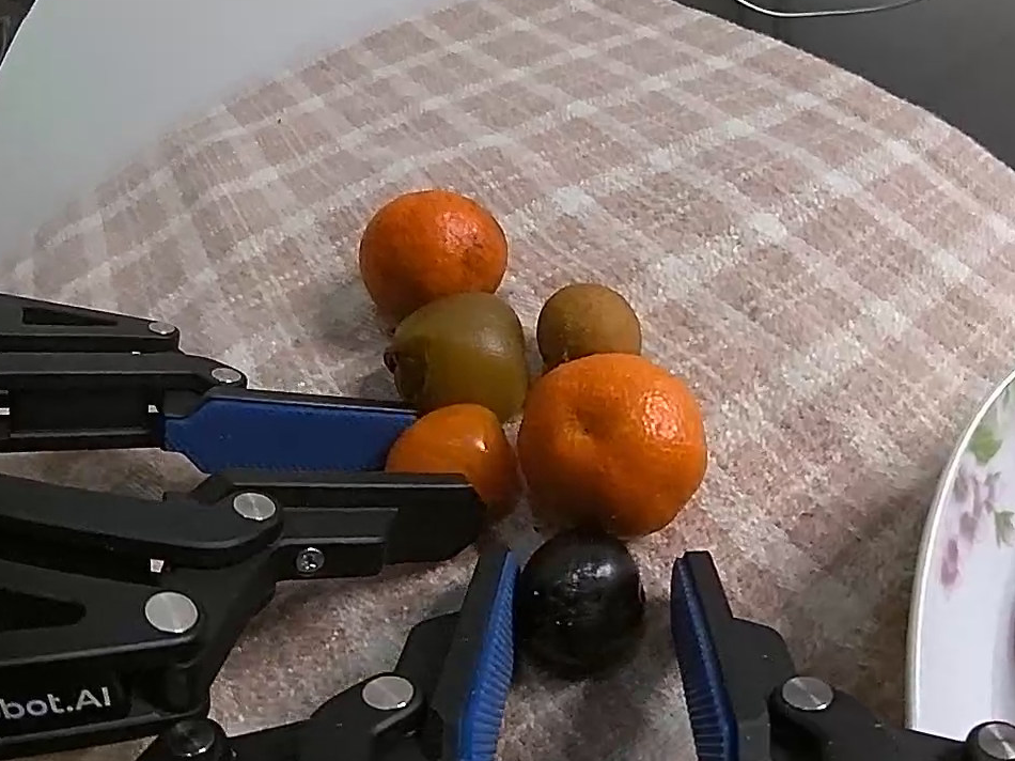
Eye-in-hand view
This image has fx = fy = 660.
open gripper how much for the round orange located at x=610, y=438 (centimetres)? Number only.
3.6

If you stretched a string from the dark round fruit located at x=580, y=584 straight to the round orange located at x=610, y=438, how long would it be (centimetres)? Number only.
2.6

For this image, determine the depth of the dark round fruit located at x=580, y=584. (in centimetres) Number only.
11.1

